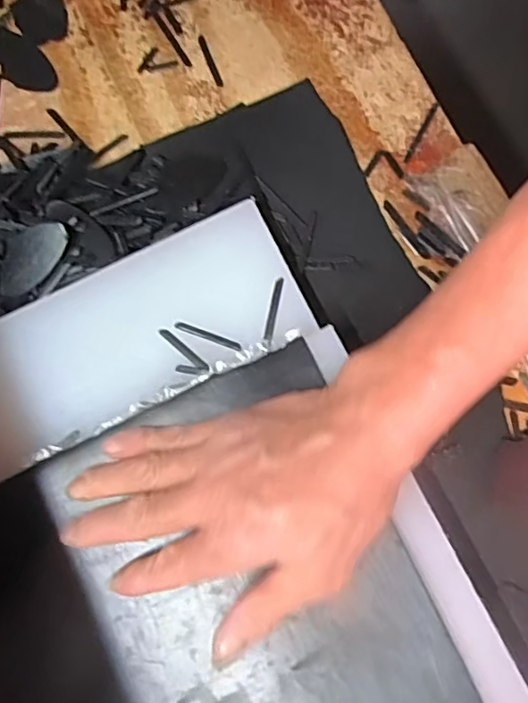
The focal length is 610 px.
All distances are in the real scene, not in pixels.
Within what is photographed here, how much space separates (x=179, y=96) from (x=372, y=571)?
12.86 inches

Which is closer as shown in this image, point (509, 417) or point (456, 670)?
point (456, 670)

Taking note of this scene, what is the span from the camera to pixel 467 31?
63.87 inches

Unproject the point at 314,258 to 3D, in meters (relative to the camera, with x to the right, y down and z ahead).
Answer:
(0.033, -0.061, 0.386)

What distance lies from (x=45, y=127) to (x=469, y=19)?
1591 mm

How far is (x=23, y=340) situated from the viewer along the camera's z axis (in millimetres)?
376

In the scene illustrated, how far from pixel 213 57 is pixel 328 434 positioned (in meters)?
0.28

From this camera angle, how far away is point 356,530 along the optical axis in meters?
0.28

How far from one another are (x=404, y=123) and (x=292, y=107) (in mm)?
77

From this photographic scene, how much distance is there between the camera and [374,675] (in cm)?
31.9

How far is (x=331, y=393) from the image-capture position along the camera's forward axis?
1.009 ft

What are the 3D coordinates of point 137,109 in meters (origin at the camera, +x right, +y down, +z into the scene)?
(-0.087, -0.168, 0.416)

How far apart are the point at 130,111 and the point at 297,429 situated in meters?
0.26

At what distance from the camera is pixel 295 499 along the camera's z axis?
28.1 cm

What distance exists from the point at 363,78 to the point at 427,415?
251 mm

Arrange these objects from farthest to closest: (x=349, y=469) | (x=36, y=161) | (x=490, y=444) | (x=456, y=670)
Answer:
(x=36, y=161)
(x=490, y=444)
(x=456, y=670)
(x=349, y=469)

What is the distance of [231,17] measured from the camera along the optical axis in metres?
0.42

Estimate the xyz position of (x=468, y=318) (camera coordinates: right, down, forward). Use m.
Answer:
(0.100, -0.016, 0.287)

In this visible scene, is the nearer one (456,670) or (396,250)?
(456,670)

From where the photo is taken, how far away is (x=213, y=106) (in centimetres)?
41.1

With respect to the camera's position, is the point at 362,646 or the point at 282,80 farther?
the point at 282,80

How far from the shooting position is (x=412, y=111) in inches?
15.76

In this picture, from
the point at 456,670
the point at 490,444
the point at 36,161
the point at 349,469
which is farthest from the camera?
the point at 36,161
